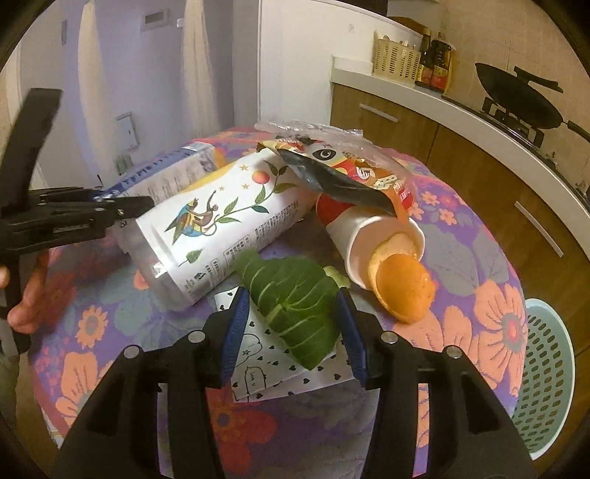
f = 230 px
* **camera range to pixel <229, 114>:** 84.3 centimetres
* **pixel <146, 193> distance from viewpoint:** 17.8 centimetres
* **depth of pixel <168, 63>:** 111.2 centimetres
* **shallower of pixel <403, 196> and pixel <237, 155>:** pixel <403, 196>
* **pixel <276, 274> camera distance:** 12.6 centimetres
* **measured depth of pixel <236, 310>:** 9.6 centimetres
